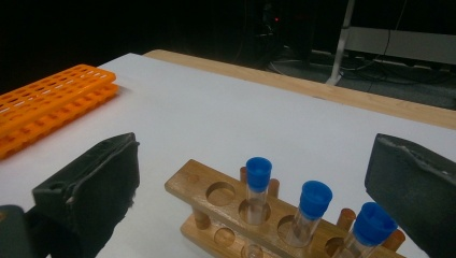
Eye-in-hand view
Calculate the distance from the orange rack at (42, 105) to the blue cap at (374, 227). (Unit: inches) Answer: about 18.9 in
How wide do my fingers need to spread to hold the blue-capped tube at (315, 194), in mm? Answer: about 13 mm
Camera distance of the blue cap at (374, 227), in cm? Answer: about 11.1 cm
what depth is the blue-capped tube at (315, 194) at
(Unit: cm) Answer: about 12.9 cm
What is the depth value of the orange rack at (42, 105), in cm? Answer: about 38.9 cm
